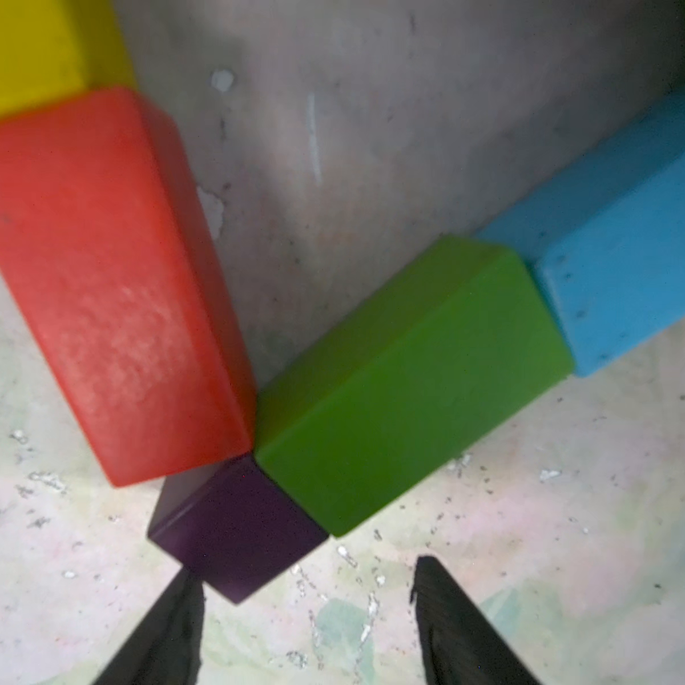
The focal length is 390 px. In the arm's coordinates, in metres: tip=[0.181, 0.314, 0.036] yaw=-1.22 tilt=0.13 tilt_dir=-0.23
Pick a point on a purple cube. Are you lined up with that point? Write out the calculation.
Purple cube: pixel (237, 527)
Where the gripper would land: (295, 498)
Gap right in the picture ~ -0.014 m
Gap up in the picture ~ 0.017 m (measured in the arm's xy plane; from this camera angle, the point appears below the landing spot)
Picture right, in the arm's axes = (cos(yaw), sin(yaw)) = (cos(-1.22), sin(-1.22)) = (0.344, -0.939)
Picture up, in the arm's axes = (-sin(yaw), cos(yaw)) = (0.939, 0.344)
Move = gap right * picture right + gap up * picture up = -0.014 * (0.344, -0.939) + 0.017 * (0.939, 0.344) = (0.011, 0.019) m
Target = tip + move = (0.181, 0.314) + (0.011, 0.019) = (0.192, 0.333) m
Length of the move = sqrt(0.011**2 + 0.019**2) = 0.022 m
Lined up (within 0.02 m)? 0.022 >= 0.02, so no
